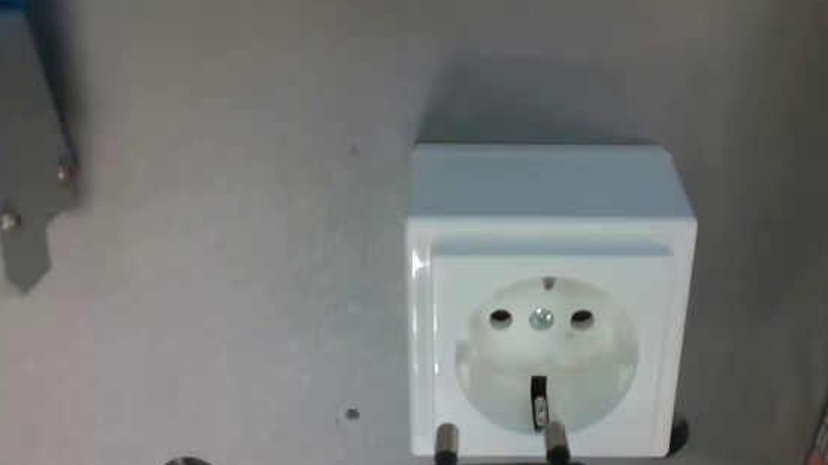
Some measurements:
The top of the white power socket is 50 mm above the table.
